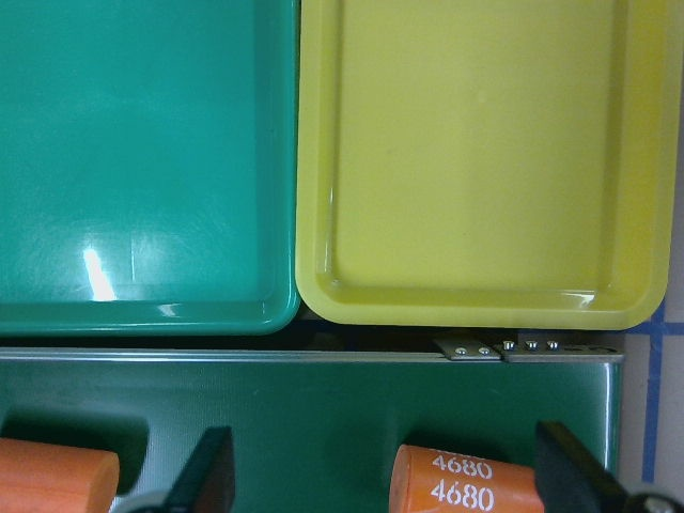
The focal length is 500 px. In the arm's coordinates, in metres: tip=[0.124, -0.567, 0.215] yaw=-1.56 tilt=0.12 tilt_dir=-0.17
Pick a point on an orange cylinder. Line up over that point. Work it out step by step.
Orange cylinder: at (433, 481)
Where the gripper would land: (355, 333)
Error right in the image ≈ 0.039 m
Error up in the image ≈ -0.069 m
Image right, in the arm's axes = (cos(yaw), sin(yaw)) = (cos(-1.56), sin(-1.56)) = (0.011, -1.000)
Image up, in the arm's axes = (-sin(yaw), cos(yaw)) = (1.000, 0.011)
Move = error right * image right + error up * image up = 0.039 * (0.011, -1.000) + (-0.069) * (1.000, 0.011) = (-0.069, -0.040) m
Goal = tip + move = (0.124, -0.567) + (-0.069, -0.040) = (0.055, -0.607) m
Length of the move = sqrt((-0.069)^2 + (-0.040)^2) = 0.080 m
Lined up before moving (within 0.02 m)? 0.080 >= 0.02, so no
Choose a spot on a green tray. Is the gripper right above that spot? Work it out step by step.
Green tray: at (148, 111)
Where the gripper would land: (355, 333)
Error right in the image ≈ -0.148 m
Error up in the image ≈ 0.169 m
Image right, in the arm's axes = (cos(yaw), sin(yaw)) = (cos(-1.56), sin(-1.56)) = (0.011, -1.000)
Image up, in the arm's axes = (-sin(yaw), cos(yaw)) = (1.000, 0.011)
Move = error right * image right + error up * image up = -0.148 * (0.011, -1.000) + 0.169 * (1.000, 0.011) = (0.167, 0.150) m
Goal = tip + move = (0.124, -0.567) + (0.167, 0.150) = (0.291, -0.417) m
Length of the move = sqrt(0.167^2 + 0.150^2) = 0.224 m
Lined up (within 0.02 m)? 0.224 >= 0.02, so no
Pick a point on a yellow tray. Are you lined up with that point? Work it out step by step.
Yellow tray: at (487, 141)
Where the gripper would land: (355, 333)
Error right in the image ≈ 0.102 m
Error up in the image ≈ 0.142 m
Image right, in the arm's axes = (cos(yaw), sin(yaw)) = (cos(-1.56), sin(-1.56)) = (0.011, -1.000)
Image up, in the arm's axes = (-sin(yaw), cos(yaw)) = (1.000, 0.011)
Move = error right * image right + error up * image up = 0.102 * (0.011, -1.000) + 0.142 * (1.000, 0.011) = (0.143, -0.100) m
Goal = tip + move = (0.124, -0.567) + (0.143, -0.100) = (0.267, -0.667) m
Length of the move = sqrt(0.143^2 + (-0.100)^2) = 0.174 m
Lined up (within 0.02 m)? 0.174 >= 0.02, so no
